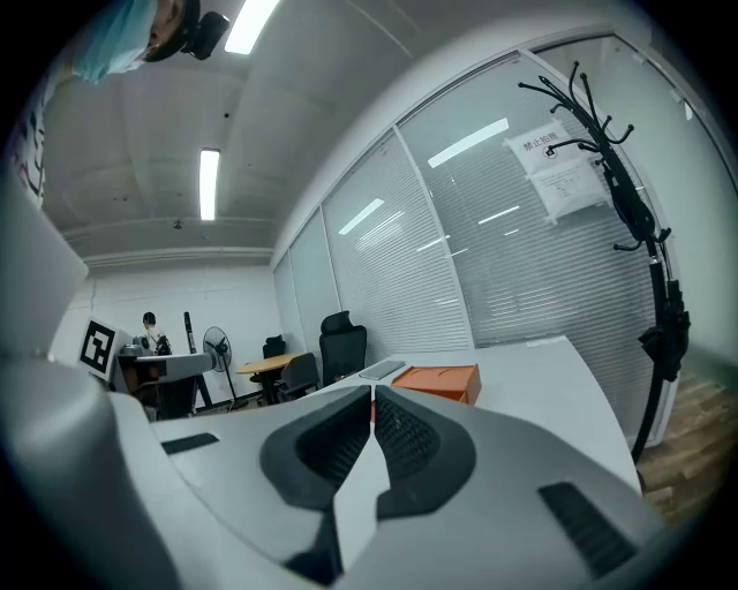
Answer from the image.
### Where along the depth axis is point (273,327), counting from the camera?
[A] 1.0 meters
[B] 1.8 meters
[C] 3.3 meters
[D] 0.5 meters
[C]

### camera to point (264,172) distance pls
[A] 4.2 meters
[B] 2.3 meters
[B]

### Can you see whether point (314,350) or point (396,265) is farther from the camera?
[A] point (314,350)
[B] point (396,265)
[A]

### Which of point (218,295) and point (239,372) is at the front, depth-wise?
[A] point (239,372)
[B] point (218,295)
[A]

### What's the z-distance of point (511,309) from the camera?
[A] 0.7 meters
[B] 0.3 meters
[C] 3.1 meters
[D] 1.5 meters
[A]

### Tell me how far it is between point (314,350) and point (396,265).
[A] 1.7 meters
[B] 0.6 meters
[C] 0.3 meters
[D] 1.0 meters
[A]

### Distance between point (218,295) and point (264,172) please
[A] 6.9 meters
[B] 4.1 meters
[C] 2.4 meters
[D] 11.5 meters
[C]

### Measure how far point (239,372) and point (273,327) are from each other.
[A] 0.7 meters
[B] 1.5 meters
[B]

